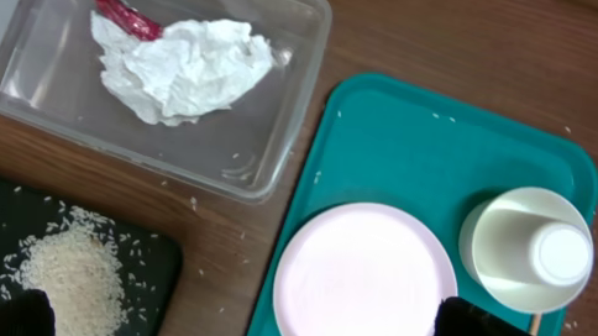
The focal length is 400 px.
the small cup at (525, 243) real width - 12 cm
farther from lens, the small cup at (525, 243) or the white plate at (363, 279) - The white plate
